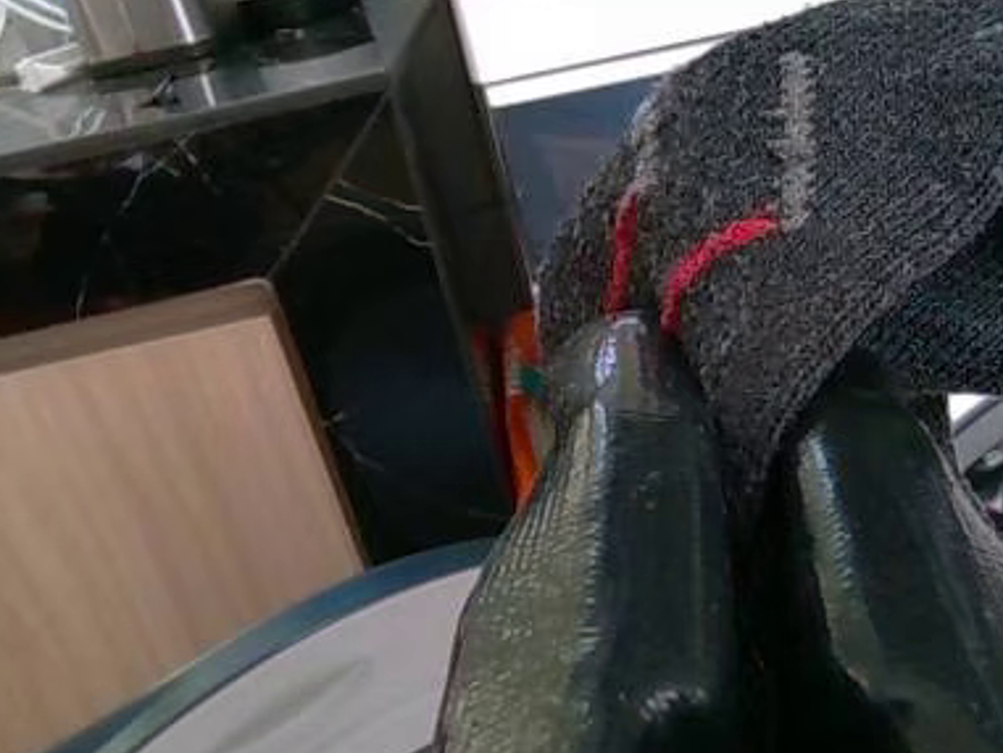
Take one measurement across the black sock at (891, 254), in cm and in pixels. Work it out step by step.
Physical size ≈ 3.8 cm
Opposite edges: (801, 17), (944, 394)
Size in pixels = √((944 - 801)² + (394 - 17)²) = 403 px
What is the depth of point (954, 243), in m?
0.078
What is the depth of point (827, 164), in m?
0.087
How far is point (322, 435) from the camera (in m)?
0.634
